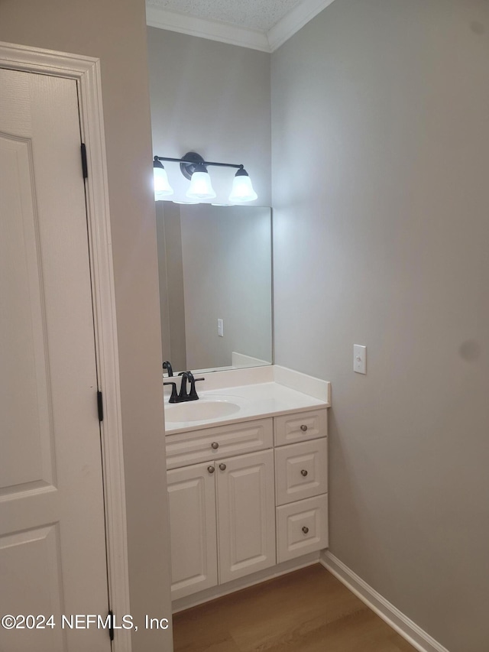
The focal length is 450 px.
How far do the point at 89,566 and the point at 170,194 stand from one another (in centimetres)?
174

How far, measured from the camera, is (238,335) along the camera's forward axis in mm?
2648

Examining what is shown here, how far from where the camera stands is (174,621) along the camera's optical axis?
2.01 meters

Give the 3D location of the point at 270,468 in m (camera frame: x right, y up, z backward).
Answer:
(0.13, -0.69, -2.17)

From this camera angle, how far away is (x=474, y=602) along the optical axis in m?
1.59

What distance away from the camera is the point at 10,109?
1.21 metres

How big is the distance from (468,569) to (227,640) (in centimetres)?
103

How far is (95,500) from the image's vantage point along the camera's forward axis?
1405 millimetres

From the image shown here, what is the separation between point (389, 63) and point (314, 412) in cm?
157

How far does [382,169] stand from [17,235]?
140 centimetres

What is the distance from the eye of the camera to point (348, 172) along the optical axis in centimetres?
204

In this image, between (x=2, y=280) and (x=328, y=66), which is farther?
(x=328, y=66)

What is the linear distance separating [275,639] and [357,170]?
2.05 metres

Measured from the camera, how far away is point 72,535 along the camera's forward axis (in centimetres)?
138

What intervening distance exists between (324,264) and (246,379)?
842mm

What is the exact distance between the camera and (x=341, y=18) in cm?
201

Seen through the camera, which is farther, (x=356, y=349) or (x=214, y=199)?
(x=214, y=199)

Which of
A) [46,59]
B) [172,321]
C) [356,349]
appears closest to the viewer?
[46,59]

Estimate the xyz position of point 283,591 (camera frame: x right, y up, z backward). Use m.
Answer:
(0.19, -1.29, -2.18)

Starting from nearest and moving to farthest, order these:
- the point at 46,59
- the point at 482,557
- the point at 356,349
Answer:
the point at 46,59 → the point at 482,557 → the point at 356,349

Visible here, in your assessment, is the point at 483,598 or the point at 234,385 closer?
the point at 483,598

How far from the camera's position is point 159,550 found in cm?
151

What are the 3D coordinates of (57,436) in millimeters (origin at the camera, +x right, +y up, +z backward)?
(-557, -330, -1340)
